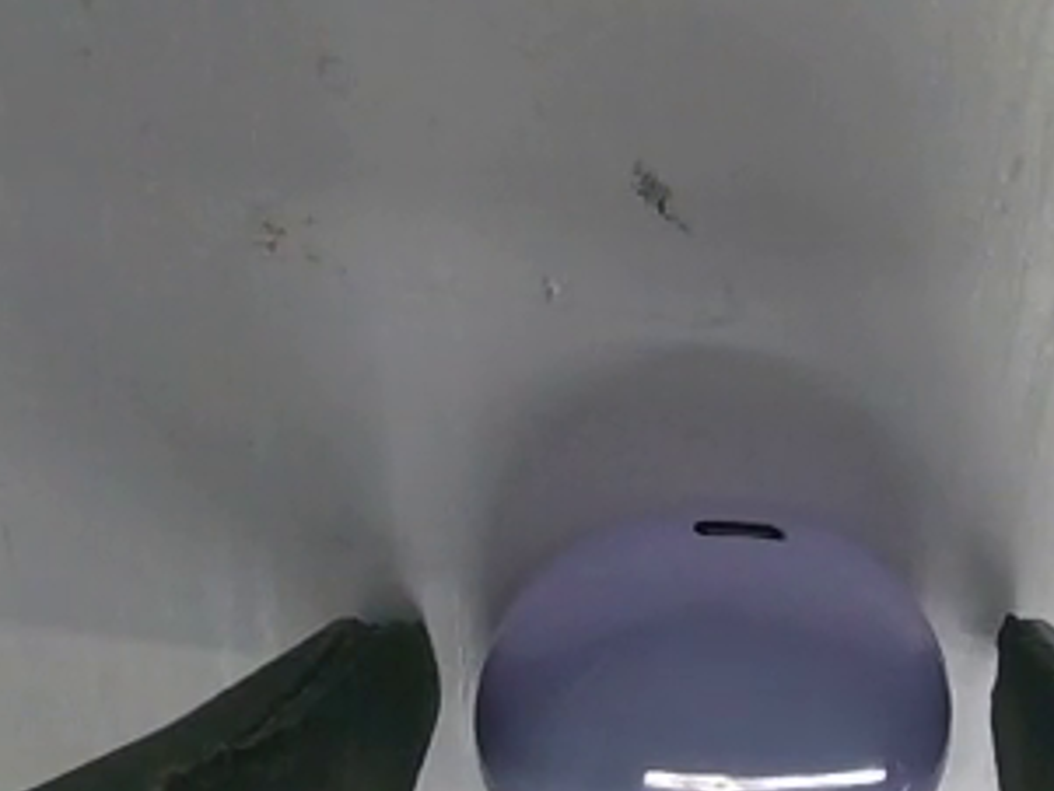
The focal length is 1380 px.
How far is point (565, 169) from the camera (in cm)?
12.0
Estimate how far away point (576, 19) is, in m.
0.113
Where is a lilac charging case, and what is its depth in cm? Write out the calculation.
Position in the image: (712, 701)
Edge pixels: (477, 719), (947, 719)
Apparent size = 947 - 477 = 470 px
Real size ≈ 4.6 cm
Depth = focal length * real size / apparent size = 1380 * 4.6 / 470 = 13.5 cm
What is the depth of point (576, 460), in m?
0.137
